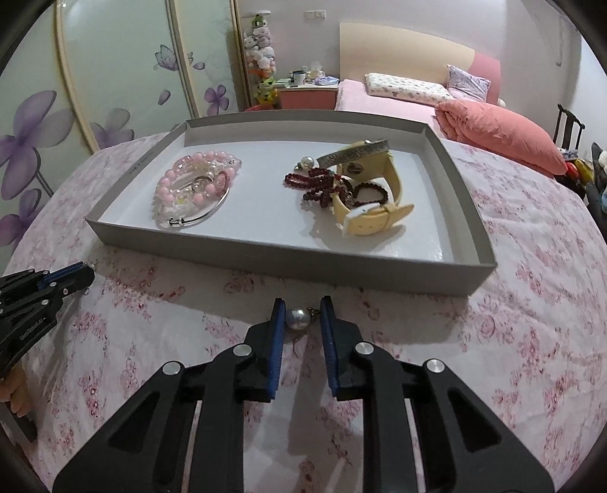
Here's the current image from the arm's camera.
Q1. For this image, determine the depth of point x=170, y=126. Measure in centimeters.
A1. About 111.1 centimeters.

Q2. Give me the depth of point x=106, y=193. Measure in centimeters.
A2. Approximately 17.5 centimeters.

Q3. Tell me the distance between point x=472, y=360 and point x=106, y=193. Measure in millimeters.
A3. Around 335 millimeters, point to point.

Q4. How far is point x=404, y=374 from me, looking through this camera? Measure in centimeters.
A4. Estimated at 6.5 centimeters.

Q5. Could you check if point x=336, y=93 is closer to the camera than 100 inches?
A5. Yes.

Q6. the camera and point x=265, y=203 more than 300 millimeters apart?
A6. No.

